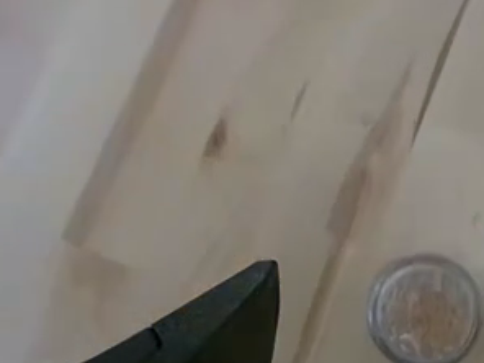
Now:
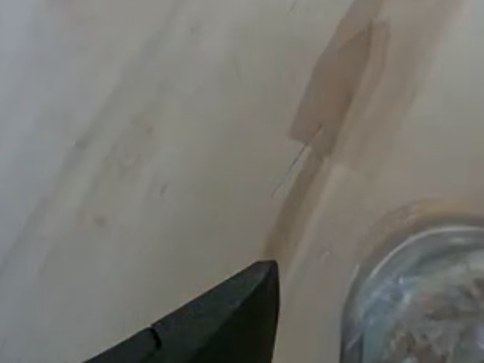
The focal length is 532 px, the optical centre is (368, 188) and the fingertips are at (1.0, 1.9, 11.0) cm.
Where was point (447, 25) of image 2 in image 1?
[401, 169]
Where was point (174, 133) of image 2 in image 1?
[262, 237]
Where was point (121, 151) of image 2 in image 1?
[234, 249]
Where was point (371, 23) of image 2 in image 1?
[363, 170]
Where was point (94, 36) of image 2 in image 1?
[221, 190]
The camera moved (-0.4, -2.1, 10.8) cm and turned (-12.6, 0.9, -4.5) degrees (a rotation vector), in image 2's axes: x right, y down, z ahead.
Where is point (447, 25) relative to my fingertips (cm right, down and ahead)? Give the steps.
Match in image 1: (401, 169)
Lens distortion: small
Corrected for the turn = (401, 169) rotated by (12.6, -0.9, 4.5) degrees = (400, 52)
Shift in x = 400 - 447 = -47 px
Pixels from centre = 400 - 368 = 32 px
Depth = (focal length * move right - pixels from centre * move ahead) / shift = (532 * (-0.4) - 32 * 10.8) / (-47) = (-212.8 - 345.6) / (-47) = -558.4 / (-47) = 11.9 cm
Right of the camera = (x - centre x) * depth / focal length = (447 - 368) * 11.9 / 532 = 1.8 cm
Down from the camera = (y - centre y) * depth / focal length = (25 - 188) * 11.9 / 532 = -3.6 cm
From the fingertips = (right, down, depth) - fingertips = (1.8, -3.6, 11.9) - (1.0, 1.9, 11.0) = (0.8, -5.5, 0.9) cm
Between the fingers? no
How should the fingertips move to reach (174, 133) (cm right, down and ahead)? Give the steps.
Match in image 1: (262, 237)
Lens distortion: small
Corrected for the turn = (262, 237) rotated by (12.6, -0.9, 4.5) degrees = (254, 111)
Shift in x = 254 - 174 = 80 px
Pixels from centre = 254 - 368 = -114 px
Depth = (focal length * move right - pixels from centre * move ahead) / shift = (532 * (-0.4) - (-114) * 10.8) / 80 = (-212.8 - (-1231.2)) / 80 = 1018.4 / 80 = 12.7 cm
Right of the camera = (x - centre x) * depth / focal length = (174 - 368) * 12.7 / 532 = -4.6 cm
Down from the camera = (y - centre y) * depth / focal length = (133 - 188) * 12.7 / 532 = -1.3 cm
From the fingertips = (right, down, depth) - fingertips = (-4.6, -1.3, 12.7) - (1.0, 1.9, 11.0) = (-5.6, -3.2, 1.7) cm
Between the fingers? no
